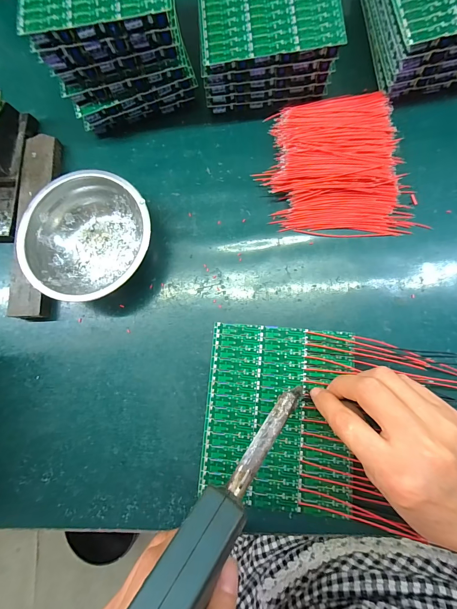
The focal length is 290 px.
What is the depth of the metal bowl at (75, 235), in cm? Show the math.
Edge pixels: (16, 235), (151, 235)
Actual size ≈ 13.4 cm
Size in pixels = 151 − 16 = 135 px
Distance = focal length × actual size ÷ size in pixels = 290 × 13.4 ÷ 135 = 28.8 cm
